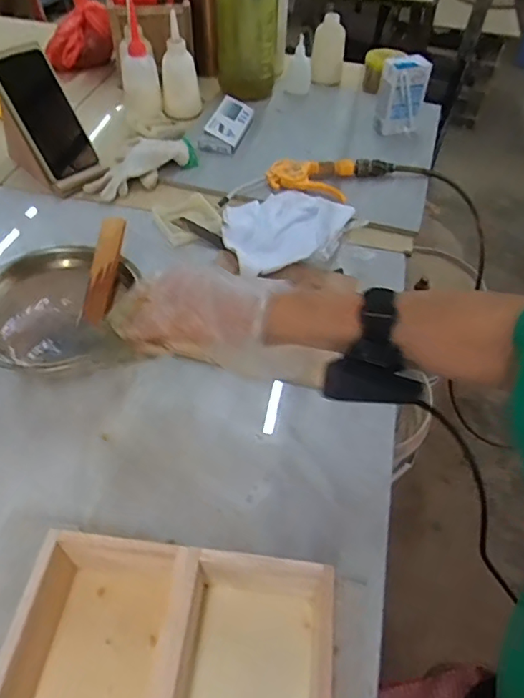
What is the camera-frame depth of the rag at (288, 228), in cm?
67.2
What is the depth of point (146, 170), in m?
0.739
